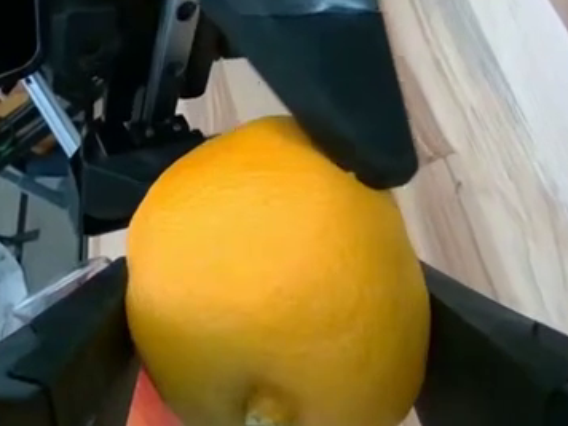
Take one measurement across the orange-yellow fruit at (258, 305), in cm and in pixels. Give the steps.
Physical size ~ 4.4 cm
Edge pixels: (140, 349), (411, 250)
Size in the image = sqrt((411 - 140)**2 + (349 - 250)**2) = 289 px
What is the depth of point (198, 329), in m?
0.07
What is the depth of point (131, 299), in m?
0.08
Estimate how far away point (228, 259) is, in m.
0.07
